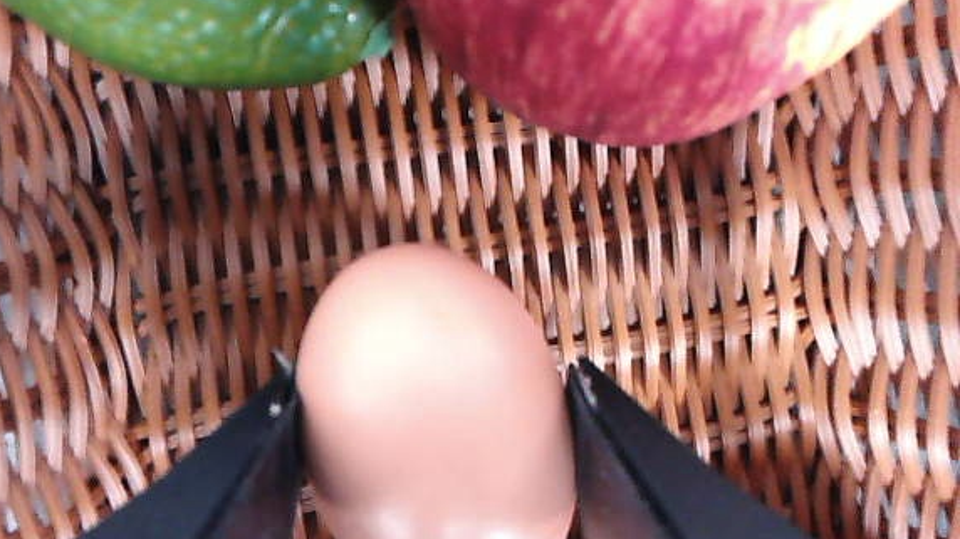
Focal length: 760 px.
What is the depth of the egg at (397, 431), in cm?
11.0
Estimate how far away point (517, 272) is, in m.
0.14
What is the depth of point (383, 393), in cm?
10.3
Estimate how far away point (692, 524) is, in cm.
8.1
